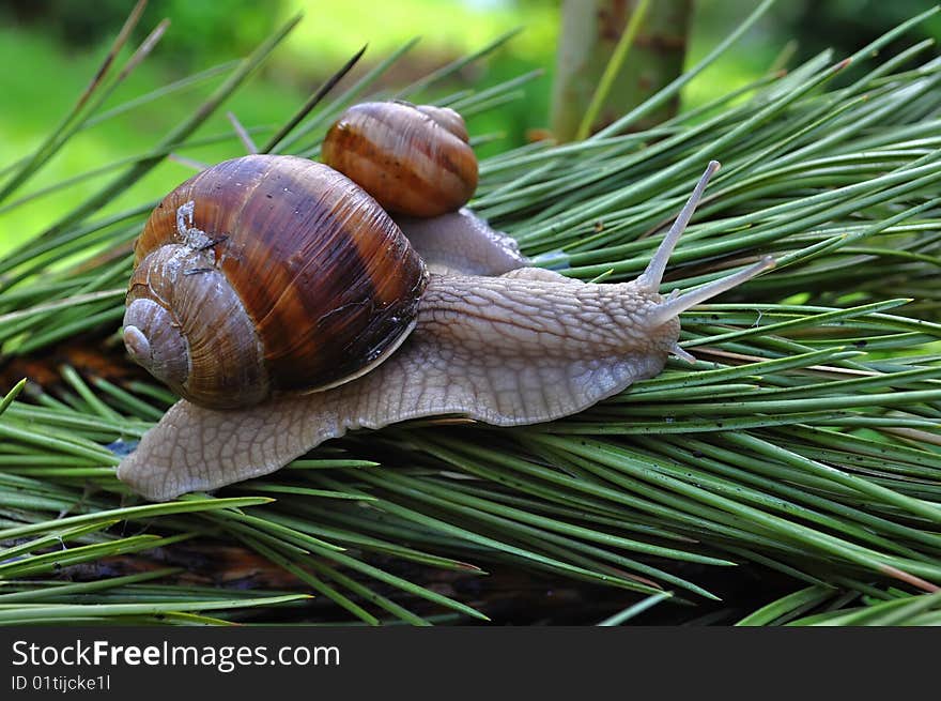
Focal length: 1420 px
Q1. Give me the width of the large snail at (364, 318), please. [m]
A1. Close to 0.042 m.

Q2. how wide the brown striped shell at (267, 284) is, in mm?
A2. 40 mm

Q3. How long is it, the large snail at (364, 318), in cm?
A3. Approximately 8.7 cm.

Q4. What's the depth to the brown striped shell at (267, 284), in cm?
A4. Approximately 18.6 cm.

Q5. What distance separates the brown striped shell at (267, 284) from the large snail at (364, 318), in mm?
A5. My estimate is 14 mm.

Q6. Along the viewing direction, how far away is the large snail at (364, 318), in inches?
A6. I'd say 7.5 in.

